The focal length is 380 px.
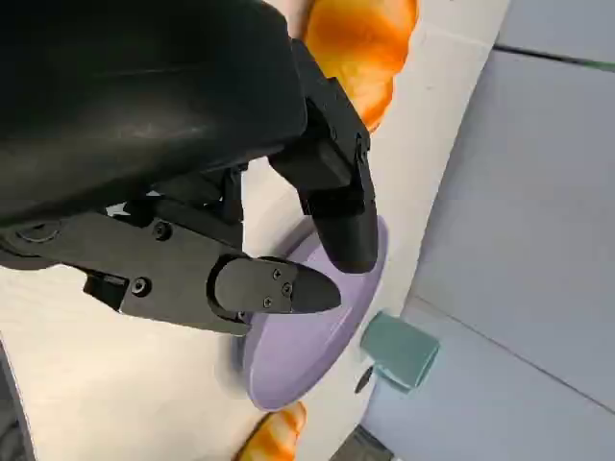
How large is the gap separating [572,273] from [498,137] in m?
0.194

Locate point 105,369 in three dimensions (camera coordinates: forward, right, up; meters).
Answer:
(0.195, -0.108, -0.072)

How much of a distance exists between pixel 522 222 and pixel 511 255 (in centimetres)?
5.0

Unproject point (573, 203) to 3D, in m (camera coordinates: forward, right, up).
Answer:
(0.446, 0.310, 0.035)

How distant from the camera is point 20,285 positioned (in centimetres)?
14.4

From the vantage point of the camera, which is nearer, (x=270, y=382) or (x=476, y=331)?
(x=270, y=382)

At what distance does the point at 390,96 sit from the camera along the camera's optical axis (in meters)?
0.233

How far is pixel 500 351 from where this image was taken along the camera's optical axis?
0.561m

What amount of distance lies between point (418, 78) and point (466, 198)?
0.240m

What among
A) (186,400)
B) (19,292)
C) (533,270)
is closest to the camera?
(19,292)

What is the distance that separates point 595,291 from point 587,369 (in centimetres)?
11.2

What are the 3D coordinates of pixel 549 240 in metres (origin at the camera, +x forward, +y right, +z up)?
(0.475, 0.299, -0.011)

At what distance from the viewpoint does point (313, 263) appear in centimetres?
32.0

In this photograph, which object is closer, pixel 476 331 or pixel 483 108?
pixel 483 108

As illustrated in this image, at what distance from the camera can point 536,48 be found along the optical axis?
43.1 cm

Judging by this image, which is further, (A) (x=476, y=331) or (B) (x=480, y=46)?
(A) (x=476, y=331)

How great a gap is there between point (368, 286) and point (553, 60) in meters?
0.334

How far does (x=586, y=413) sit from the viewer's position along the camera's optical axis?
505mm

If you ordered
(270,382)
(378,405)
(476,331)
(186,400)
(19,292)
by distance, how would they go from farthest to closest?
(378,405) > (476,331) > (270,382) > (186,400) > (19,292)

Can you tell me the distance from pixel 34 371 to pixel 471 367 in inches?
23.42

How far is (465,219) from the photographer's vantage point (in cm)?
53.6

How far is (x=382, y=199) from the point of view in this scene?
38.7cm

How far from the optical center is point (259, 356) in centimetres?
31.1
